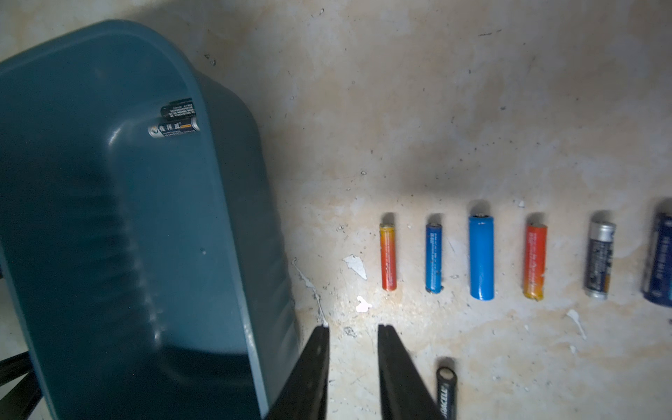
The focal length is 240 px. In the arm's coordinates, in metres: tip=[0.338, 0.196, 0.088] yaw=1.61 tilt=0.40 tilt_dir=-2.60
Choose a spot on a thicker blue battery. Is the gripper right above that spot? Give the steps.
Thicker blue battery: pixel (481, 223)
Where the gripper would land: (365, 269)
Offset right in the image ≈ 0.070 m
Offset up in the image ≈ 0.036 m
Image right, in the arm's axes = (cos(yaw), sin(yaw)) = (cos(1.61), sin(1.61)) = (-0.039, 0.999)
Image up, in the arm's axes = (-sin(yaw), cos(yaw)) = (-0.999, -0.039)
Move = offset right × image right + offset up × image up = 0.070 × (-0.039, 0.999) + 0.036 × (-0.999, -0.039) = (-0.039, 0.069) m
Goal = tip + move = (0.338, 0.196) + (-0.039, 0.069) = (0.299, 0.265) m
Length of the move = √((-0.039)² + 0.069²) = 0.079 m
Lined up (within 0.02 m)? 0.079 ≥ 0.02, so no
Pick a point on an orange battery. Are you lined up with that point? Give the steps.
Orange battery: pixel (535, 232)
Where the gripper would land: (365, 269)
Offset right in the image ≈ 0.101 m
Offset up in the image ≈ 0.032 m
Image right, in the arm's axes = (cos(yaw), sin(yaw)) = (cos(1.61), sin(1.61)) = (-0.039, 0.999)
Image up, in the arm's axes = (-sin(yaw), cos(yaw)) = (-0.999, -0.039)
Move = offset right × image right + offset up × image up = 0.101 × (-0.039, 0.999) + 0.032 × (-0.999, -0.039) = (-0.036, 0.100) m
Goal = tip + move = (0.338, 0.196) + (-0.036, 0.100) = (0.302, 0.296) m
Length of the move = √((-0.036)² + 0.100²) = 0.106 m
Lined up (within 0.02 m)? 0.106 ≥ 0.02, so no
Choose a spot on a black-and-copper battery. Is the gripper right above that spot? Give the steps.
Black-and-copper battery: pixel (600, 235)
Where the gripper would land: (365, 269)
Offset right in the image ≈ 0.135 m
Offset up in the image ≈ 0.032 m
Image right, in the arm's axes = (cos(yaw), sin(yaw)) = (cos(1.61), sin(1.61)) = (-0.039, 0.999)
Image up, in the arm's axes = (-sin(yaw), cos(yaw)) = (-0.999, -0.039)
Move = offset right × image right + offset up × image up = 0.135 × (-0.039, 0.999) + 0.032 × (-0.999, -0.039) = (-0.037, 0.134) m
Goal = tip + move = (0.338, 0.196) + (-0.037, 0.134) = (0.301, 0.330) m
Length of the move = √((-0.037)² + 0.134²) = 0.139 m
Lined up (within 0.02 m)? 0.139 ≥ 0.02, so no
